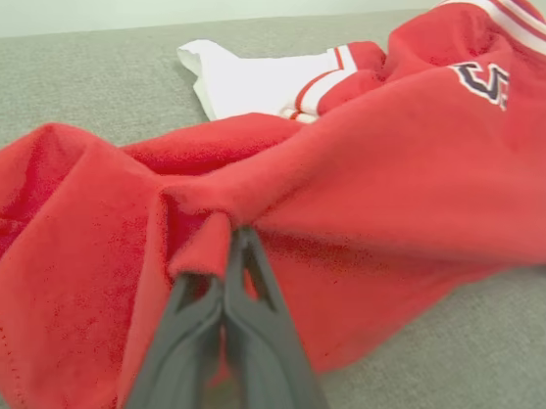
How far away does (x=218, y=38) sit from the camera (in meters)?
0.386

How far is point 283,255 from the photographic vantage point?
142 millimetres

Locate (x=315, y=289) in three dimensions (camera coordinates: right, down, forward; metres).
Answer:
(0.013, 0.027, 0.150)

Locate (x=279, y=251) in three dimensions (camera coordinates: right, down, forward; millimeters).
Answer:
(2, 14, 141)

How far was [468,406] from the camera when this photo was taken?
178 mm

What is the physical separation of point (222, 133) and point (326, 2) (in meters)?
0.520

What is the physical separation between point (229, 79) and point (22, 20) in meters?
0.315

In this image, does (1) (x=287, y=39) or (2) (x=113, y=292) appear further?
(1) (x=287, y=39)

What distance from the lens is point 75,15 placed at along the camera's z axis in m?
0.499

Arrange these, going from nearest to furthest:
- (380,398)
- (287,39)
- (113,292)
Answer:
(113,292), (380,398), (287,39)

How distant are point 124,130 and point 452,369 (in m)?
0.192

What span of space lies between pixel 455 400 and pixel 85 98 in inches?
9.48

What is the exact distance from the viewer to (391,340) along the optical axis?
19.0 centimetres

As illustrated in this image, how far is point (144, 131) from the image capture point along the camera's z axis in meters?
0.252

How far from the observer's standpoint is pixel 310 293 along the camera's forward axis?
5.86 inches

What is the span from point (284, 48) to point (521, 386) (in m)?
0.286

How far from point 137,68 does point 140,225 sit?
0.695 ft

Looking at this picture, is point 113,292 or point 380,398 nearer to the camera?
point 113,292

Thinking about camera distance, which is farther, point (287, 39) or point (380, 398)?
point (287, 39)

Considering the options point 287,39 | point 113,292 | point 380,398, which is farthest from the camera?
point 287,39

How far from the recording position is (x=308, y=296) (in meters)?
0.148

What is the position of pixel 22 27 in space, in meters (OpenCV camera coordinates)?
(-0.262, -0.187, 0.475)

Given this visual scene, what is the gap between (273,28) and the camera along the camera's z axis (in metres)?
0.427
